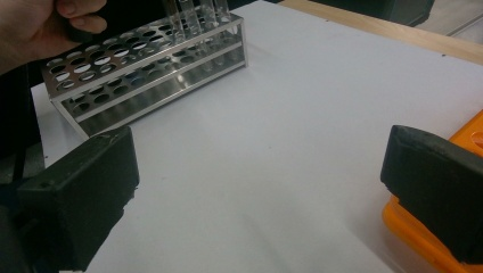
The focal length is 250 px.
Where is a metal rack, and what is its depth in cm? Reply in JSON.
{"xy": [107, 76], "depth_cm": 26.7}
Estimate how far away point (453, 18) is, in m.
1.80
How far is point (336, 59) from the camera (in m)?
0.36
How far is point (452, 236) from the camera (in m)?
0.06
